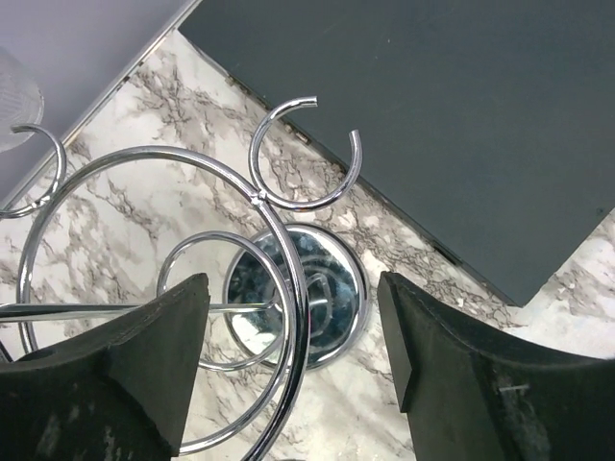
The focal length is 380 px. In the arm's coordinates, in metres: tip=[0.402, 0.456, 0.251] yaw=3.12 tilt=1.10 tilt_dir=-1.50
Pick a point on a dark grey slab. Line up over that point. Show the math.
Dark grey slab: pixel (479, 101)
Where the gripper would land: (295, 282)
Gap right in the image: about 0.125 m
Gap up in the image: about 0.171 m
Image right, in the arm's axes = (cos(yaw), sin(yaw)) = (cos(3.12), sin(3.12)) = (-1.000, 0.022)
Image up, in the arm's axes = (-sin(yaw), cos(yaw)) = (-0.022, -1.000)
Move = gap right * image right + gap up * image up = 0.125 * (-1.000, 0.022) + 0.171 * (-0.022, -1.000) = (-0.129, -0.168) m
Goal = tip + move = (0.402, 0.456) + (-0.129, -0.168) = (0.273, 0.288) m
Distance to move = sqrt((-0.129)^2 + (-0.168)^2) = 0.212 m
Lined up before moving (within 0.02 m)? 0.212 >= 0.02, so no
